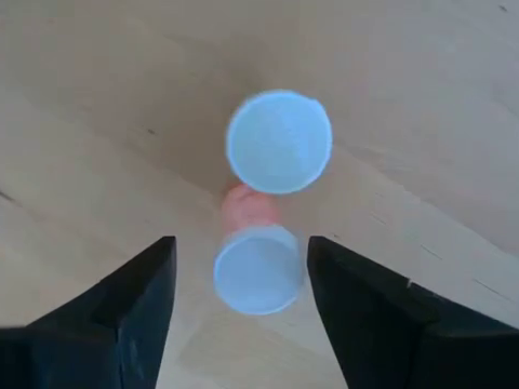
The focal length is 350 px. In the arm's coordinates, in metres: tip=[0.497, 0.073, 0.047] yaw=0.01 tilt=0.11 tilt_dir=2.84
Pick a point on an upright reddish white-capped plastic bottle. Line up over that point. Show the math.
Upright reddish white-capped plastic bottle: at (257, 269)
Going straight down, the gripper lands at: (245, 249)
Error right in the image ≈ 0.004 m
Error up in the image ≈ 0.002 m
Image right, in the arm's axes = (cos(yaw), sin(yaw)) = (cos(0.01), sin(0.01)) = (1.000, 0.010)
Image up, in the arm's axes = (-sin(yaw), cos(yaw)) = (-0.010, 1.000)
Move = error right · image right + error up · image up = 0.004 · (1.000, 0.010) + 0.002 · (-0.010, 1.000) = (0.004, 0.002) m
Goal = tip + move = (0.497, 0.073) + (0.004, 0.002) = (0.501, 0.075) m
Length of the move = √(0.004² + 0.002²) = 0.004 m
Lined up to begin with (within 0.02 m)? 0.004 < 0.02, so yes
